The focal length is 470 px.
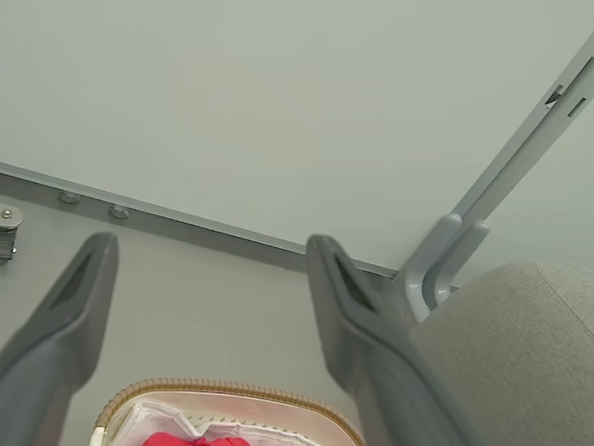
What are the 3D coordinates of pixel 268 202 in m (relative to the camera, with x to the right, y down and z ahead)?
(-0.050, -0.037, 0.822)

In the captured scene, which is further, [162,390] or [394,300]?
[394,300]

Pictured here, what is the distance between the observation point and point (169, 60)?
636mm

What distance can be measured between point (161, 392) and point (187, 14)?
1.561 feet

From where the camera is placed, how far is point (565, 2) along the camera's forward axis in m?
0.721

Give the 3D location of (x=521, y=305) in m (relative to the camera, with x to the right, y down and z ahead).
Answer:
(0.265, 0.099, 0.622)

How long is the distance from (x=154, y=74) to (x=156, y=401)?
0.443 metres

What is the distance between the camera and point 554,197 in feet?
3.112

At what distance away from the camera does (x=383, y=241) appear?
36.58 inches

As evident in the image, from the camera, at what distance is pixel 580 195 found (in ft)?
3.139

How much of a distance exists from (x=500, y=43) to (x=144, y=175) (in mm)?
565

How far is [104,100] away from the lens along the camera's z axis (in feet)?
2.123

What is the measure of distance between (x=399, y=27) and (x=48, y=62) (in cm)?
49.2

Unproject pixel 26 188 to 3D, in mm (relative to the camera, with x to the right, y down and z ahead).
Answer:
(-481, -64, 762)

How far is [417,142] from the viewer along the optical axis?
0.810m

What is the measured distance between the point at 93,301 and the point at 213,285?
74.7cm

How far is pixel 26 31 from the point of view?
565 mm

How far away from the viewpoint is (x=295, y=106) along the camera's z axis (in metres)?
0.722

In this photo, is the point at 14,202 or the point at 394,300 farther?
the point at 394,300

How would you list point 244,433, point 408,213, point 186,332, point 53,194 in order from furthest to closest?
point 408,213 > point 53,194 > point 186,332 > point 244,433

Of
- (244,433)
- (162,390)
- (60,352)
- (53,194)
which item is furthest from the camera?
(53,194)

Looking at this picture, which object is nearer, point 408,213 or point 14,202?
point 14,202

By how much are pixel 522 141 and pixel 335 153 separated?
0.316 m
